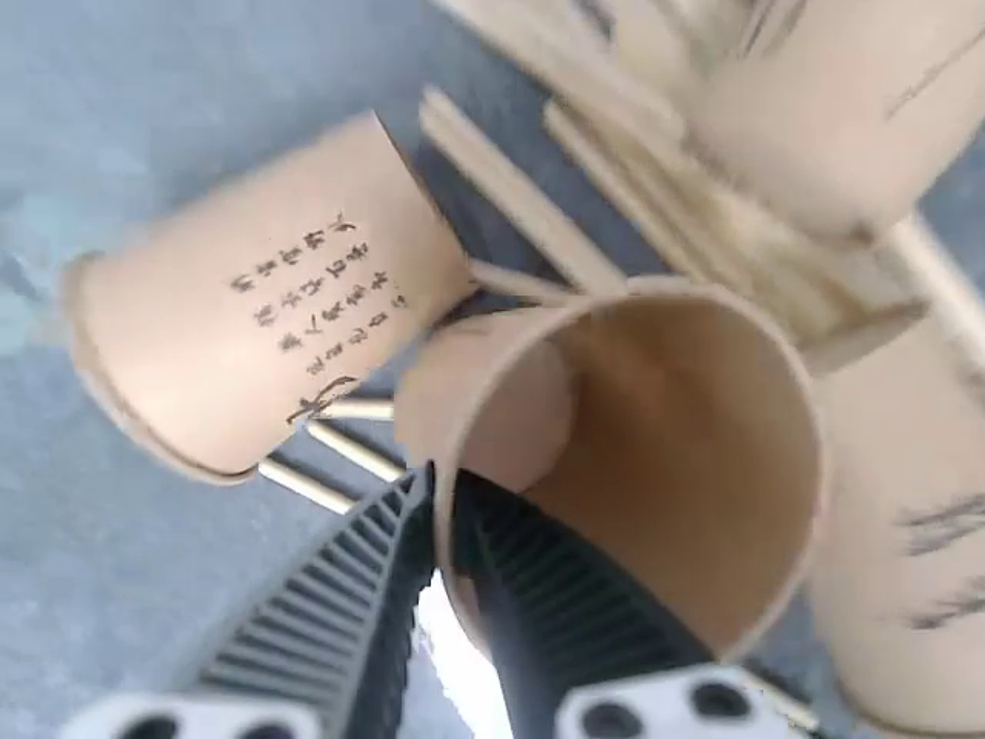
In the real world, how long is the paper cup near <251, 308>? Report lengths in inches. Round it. About 3in, I think.
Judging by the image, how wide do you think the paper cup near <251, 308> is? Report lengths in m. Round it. Close to 0.06m.
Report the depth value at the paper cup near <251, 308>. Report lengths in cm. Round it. That's 16cm.
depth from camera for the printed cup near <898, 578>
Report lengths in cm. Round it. Close to 16cm.
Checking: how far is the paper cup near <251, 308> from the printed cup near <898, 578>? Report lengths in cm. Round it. About 16cm, straight-line.
